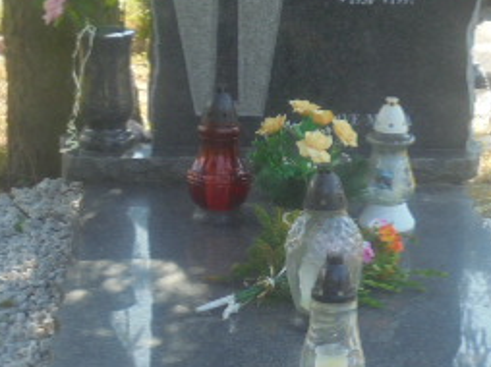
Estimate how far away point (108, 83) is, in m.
3.85
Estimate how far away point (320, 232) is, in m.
2.92
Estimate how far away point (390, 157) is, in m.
3.51
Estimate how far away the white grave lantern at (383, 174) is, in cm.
357.0
